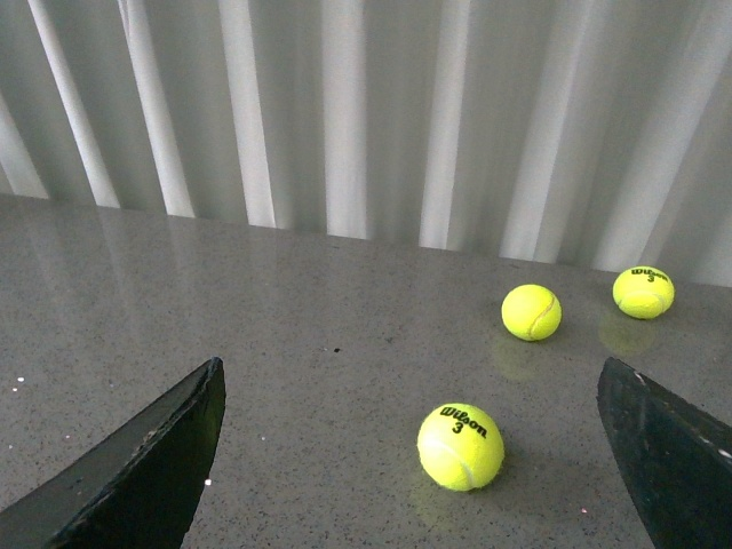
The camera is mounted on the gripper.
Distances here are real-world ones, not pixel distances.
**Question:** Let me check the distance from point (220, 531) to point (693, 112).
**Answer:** 0.691 m

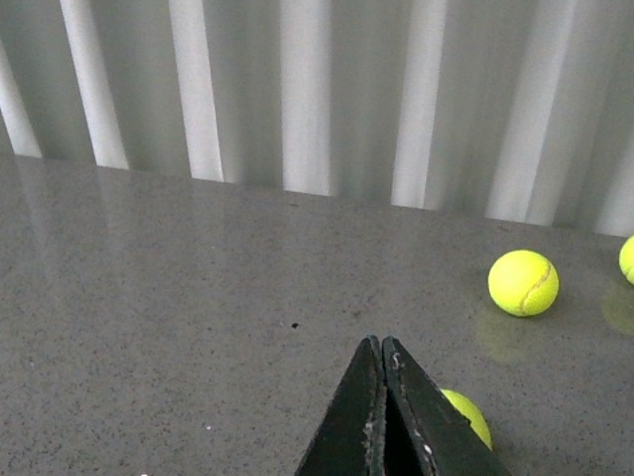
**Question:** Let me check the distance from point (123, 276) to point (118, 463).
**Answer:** 0.242 m

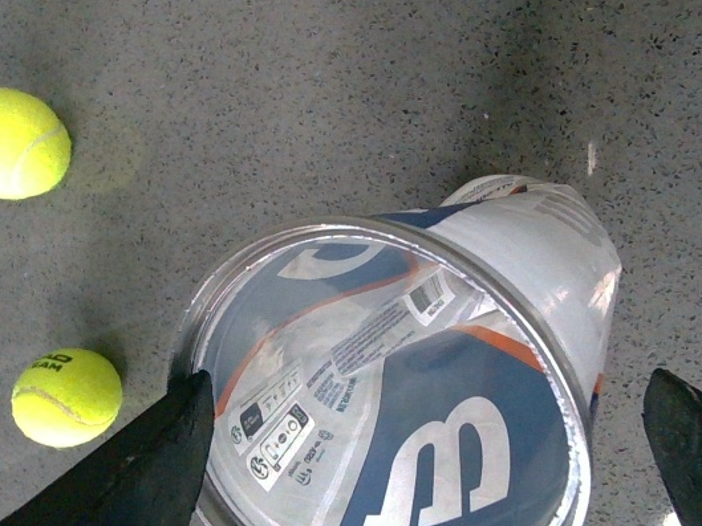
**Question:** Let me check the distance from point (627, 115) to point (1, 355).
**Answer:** 0.492 m

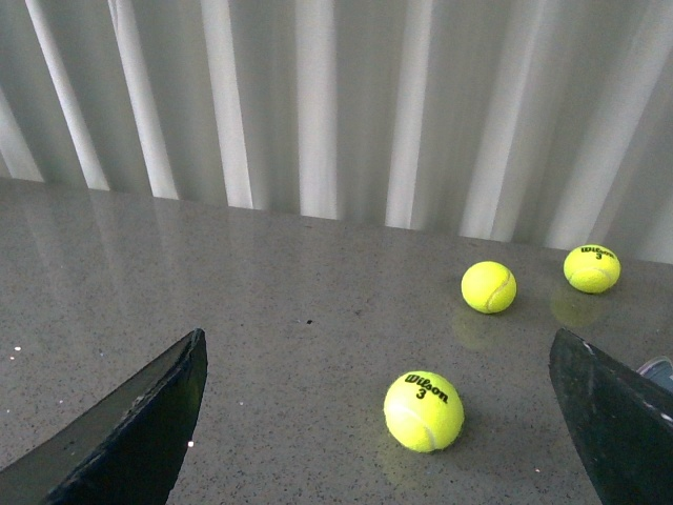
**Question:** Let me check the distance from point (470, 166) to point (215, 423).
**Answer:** 0.521 m

